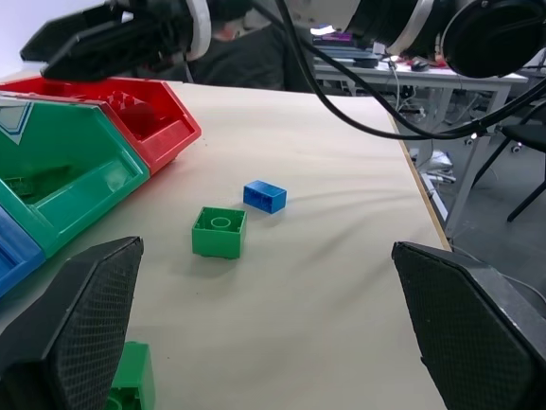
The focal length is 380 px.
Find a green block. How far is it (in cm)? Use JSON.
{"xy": [219, 229], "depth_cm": 24.9}
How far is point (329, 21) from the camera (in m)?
0.284
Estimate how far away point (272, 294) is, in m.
0.222
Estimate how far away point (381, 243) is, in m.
0.275
